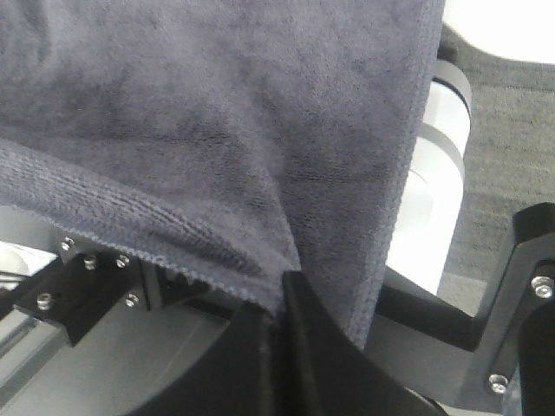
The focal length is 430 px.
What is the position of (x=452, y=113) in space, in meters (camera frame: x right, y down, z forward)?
(0.232, -0.106, 0.581)

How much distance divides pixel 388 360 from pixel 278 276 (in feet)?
0.64

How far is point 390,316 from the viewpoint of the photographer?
270mm

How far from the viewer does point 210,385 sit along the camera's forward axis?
6.8 cm

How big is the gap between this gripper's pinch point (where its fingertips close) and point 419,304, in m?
0.18

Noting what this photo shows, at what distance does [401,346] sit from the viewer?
0.871ft

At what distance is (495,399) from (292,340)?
17.6 cm

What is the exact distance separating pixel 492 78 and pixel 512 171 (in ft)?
0.70

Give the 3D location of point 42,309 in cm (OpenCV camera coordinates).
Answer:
(-14.8, 7.3, 27.5)

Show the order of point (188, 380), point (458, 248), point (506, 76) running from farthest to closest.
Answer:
point (458, 248) > point (506, 76) > point (188, 380)

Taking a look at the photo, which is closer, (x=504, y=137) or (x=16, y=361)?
(x=16, y=361)

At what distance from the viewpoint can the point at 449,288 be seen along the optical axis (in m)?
1.17

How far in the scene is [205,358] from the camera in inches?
3.02

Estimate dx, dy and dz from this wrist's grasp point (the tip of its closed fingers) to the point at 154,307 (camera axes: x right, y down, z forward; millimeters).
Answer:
(-91, 53, 202)

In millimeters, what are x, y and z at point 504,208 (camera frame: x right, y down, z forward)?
(525, 36, 1014)

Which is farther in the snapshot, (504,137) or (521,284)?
(504,137)

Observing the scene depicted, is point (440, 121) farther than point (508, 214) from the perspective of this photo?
No

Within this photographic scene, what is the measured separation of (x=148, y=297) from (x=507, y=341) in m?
0.23

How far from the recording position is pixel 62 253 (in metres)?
0.32

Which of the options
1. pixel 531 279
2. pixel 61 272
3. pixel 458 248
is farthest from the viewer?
pixel 458 248

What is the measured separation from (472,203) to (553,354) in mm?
939

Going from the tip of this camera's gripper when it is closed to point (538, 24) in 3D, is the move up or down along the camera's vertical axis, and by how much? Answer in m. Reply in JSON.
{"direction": "up", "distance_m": 0.101}

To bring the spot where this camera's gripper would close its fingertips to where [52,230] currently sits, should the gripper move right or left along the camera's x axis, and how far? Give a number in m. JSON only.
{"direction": "left", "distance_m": 0.209}

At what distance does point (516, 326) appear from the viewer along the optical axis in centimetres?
19.5

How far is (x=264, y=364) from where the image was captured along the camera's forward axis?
7.5 cm

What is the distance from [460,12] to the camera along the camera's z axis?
191mm

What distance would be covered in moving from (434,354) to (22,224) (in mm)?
377
